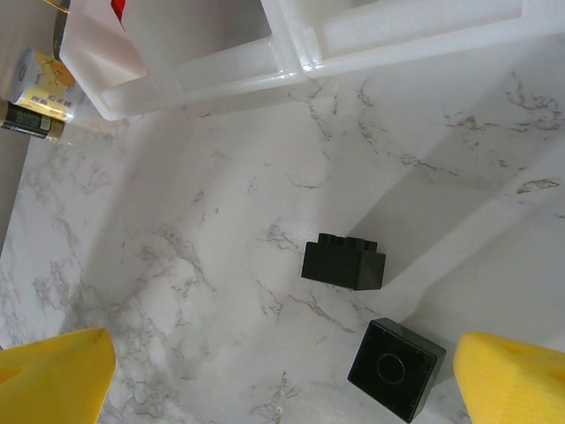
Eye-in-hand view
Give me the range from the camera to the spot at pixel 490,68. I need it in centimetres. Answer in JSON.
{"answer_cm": 16.8}
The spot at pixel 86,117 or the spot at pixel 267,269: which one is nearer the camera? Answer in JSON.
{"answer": "spot at pixel 267,269"}
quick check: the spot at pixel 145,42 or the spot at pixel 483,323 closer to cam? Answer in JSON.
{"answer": "spot at pixel 483,323"}
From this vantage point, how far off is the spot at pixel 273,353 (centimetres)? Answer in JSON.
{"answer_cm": 21.8}
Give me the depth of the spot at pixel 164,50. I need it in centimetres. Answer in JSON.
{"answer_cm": 25.1}
